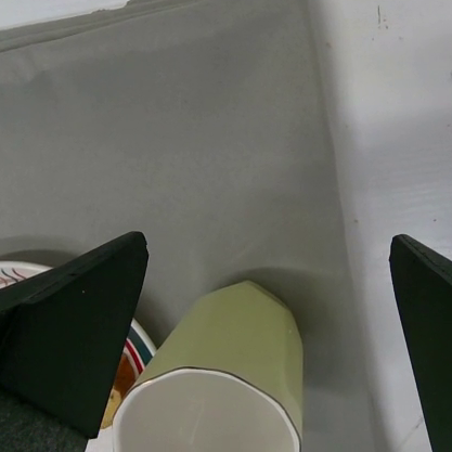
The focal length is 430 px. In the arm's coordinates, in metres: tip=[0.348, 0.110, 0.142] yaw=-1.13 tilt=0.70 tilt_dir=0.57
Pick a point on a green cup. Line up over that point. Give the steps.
Green cup: at (241, 349)
Going straight down, the gripper lands at: (295, 188)
Gap right in the picture: about -0.017 m
Gap up in the picture: about -0.059 m
Picture right, in the arm's axes = (cos(yaw), sin(yaw)) = (cos(-1.13), sin(-1.13)) = (0.427, -0.904)
Picture up, in the arm's axes = (-sin(yaw), cos(yaw)) = (0.904, 0.427)
Move = gap right * picture right + gap up * picture up = -0.017 * (0.427, -0.904) + (-0.059) * (0.904, 0.427) = (-0.061, -0.010) m
Target = tip + move = (0.348, 0.110) + (-0.061, -0.010) = (0.287, 0.100) m
Length of the move = sqrt((-0.061)^2 + (-0.010)^2) = 0.062 m
Already lined up (within 0.02 m)? 0.062 >= 0.02, so no
